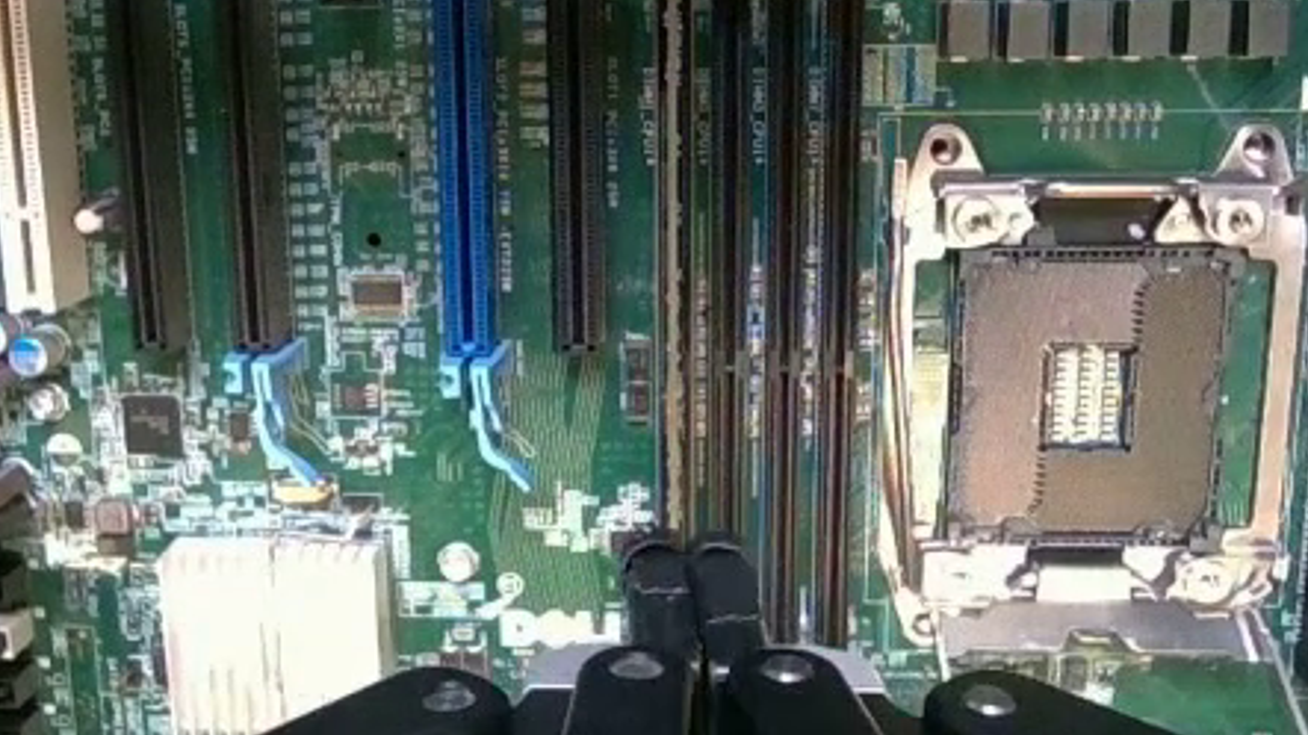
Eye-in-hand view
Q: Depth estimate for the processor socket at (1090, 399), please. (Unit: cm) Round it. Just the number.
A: 22
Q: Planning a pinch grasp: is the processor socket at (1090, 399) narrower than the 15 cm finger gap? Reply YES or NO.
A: YES
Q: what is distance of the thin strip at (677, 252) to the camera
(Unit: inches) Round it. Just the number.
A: 9
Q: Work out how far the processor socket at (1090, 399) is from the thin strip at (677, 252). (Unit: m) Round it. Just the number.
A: 0.08
